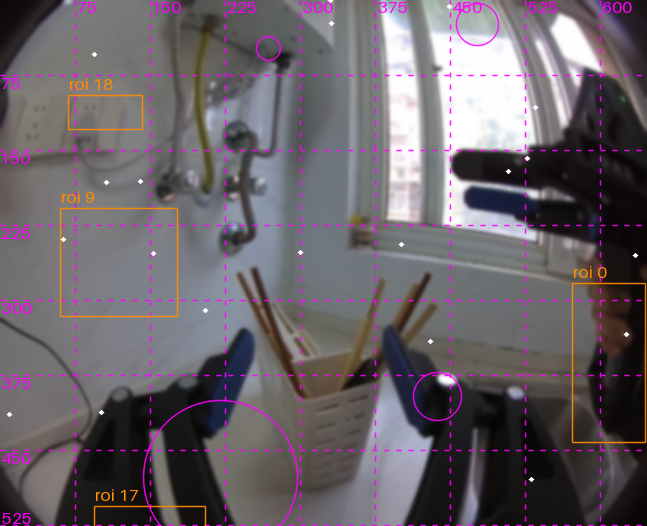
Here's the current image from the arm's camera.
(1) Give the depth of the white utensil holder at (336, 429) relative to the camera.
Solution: ~7.3 in
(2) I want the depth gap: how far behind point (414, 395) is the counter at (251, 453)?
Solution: ~7.1 in
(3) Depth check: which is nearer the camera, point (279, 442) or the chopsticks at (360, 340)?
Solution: The chopsticks at (360, 340)
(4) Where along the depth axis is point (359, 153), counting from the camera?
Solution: ~22.8 in
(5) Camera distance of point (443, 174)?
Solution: ~21.7 in
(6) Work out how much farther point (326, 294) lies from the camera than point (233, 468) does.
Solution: ~16.4 in
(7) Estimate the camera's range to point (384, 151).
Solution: ~22.4 in
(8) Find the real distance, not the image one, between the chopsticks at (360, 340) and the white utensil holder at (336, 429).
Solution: ~3.3 in
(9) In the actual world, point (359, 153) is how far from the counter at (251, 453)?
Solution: ~26.0 in
